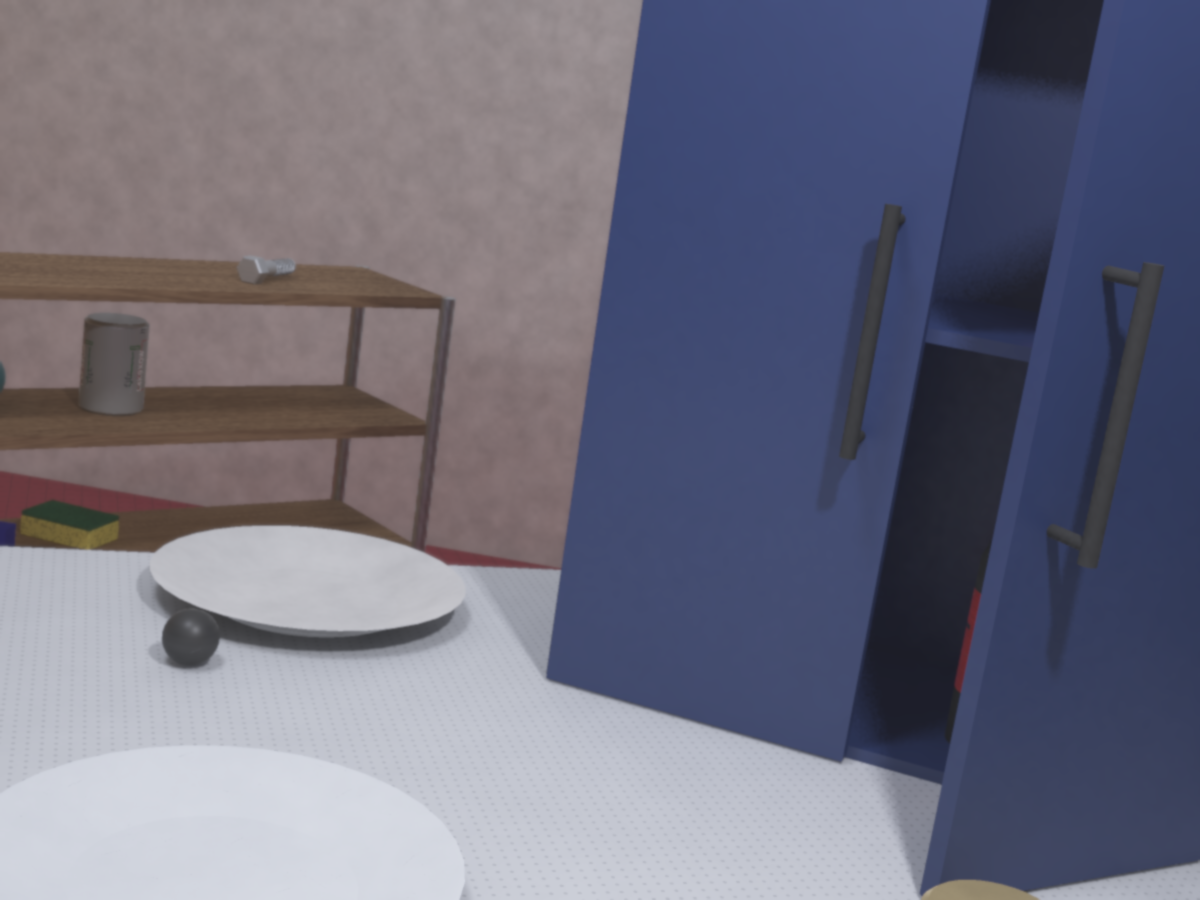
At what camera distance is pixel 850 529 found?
1.10 metres

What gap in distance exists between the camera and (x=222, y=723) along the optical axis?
1.05m

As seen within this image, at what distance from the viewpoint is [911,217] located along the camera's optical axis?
1.05 m

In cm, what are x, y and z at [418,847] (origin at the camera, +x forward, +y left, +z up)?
(89.7, 10.0, -22.0)

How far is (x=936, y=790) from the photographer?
1.11 m

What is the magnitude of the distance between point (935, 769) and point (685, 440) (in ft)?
0.94

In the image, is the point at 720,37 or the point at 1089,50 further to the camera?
the point at 1089,50

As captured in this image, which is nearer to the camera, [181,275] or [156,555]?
[156,555]

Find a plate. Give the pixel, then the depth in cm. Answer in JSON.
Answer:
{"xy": [307, 579], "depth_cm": 133.7}

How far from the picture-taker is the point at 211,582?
1.29m

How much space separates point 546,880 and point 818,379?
1.257 feet

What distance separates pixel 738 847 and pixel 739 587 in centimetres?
20.9

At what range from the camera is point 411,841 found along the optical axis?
0.90 meters

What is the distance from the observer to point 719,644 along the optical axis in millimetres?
1149

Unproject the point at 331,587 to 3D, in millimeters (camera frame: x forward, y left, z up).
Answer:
(1326, 219, -112)

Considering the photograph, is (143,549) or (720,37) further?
(143,549)

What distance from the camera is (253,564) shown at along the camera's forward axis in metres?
1.35

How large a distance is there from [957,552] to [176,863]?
695 mm
